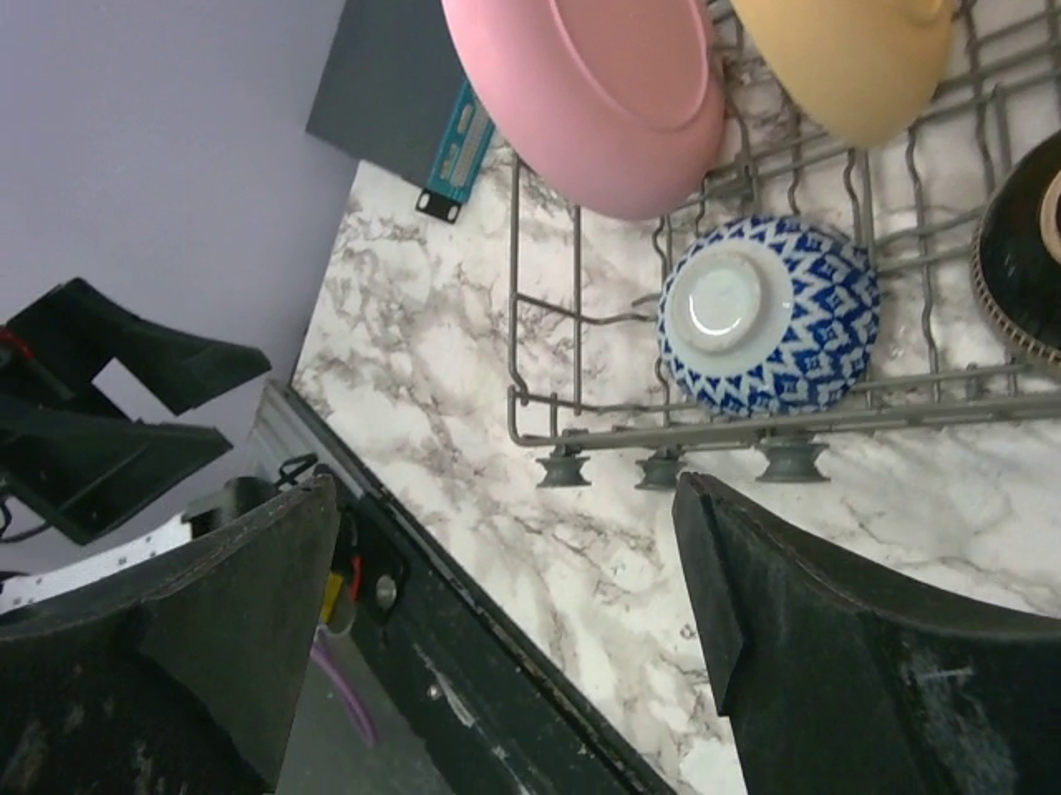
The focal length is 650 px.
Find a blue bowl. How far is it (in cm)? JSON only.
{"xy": [768, 323], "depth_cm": 29.9}
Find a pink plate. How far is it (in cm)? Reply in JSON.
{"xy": [599, 90], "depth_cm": 30.1}
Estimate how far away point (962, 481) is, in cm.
29.2
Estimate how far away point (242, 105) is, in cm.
69.4
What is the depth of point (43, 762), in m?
0.06
